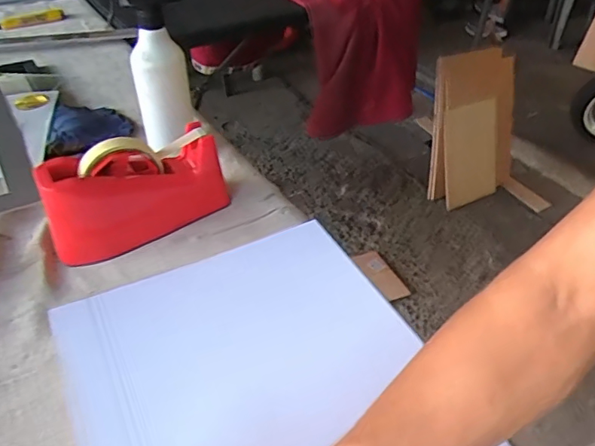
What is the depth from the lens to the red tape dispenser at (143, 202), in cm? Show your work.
Edge pixels: (47, 218), (220, 165)
True span across the line of sight ≈ 21.0 cm
Span in pixels = sqrt((220 - 47)^2 + (218 - 165)^2) = 181 px
Focal length ≈ 500 px
Distance from the camera = focal length * true span / span in pixels = 500 * 21.0 / 181 = 58.0 cm
